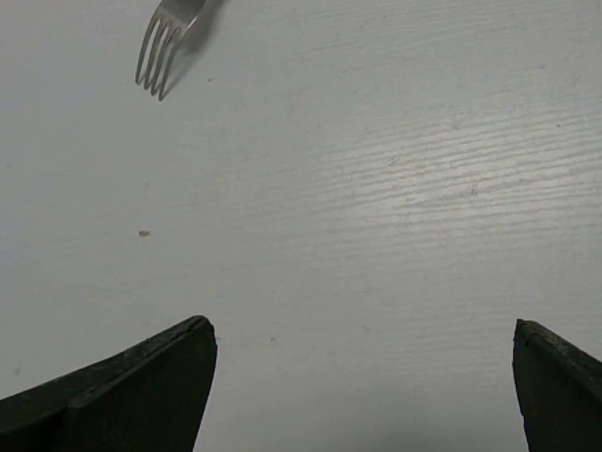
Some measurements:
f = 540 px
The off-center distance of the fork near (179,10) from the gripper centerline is 11 centimeters to the left.
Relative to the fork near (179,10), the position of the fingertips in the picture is lower.
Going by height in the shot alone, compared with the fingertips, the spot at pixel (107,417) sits lower.
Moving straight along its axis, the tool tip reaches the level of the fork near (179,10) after 23 centimeters.
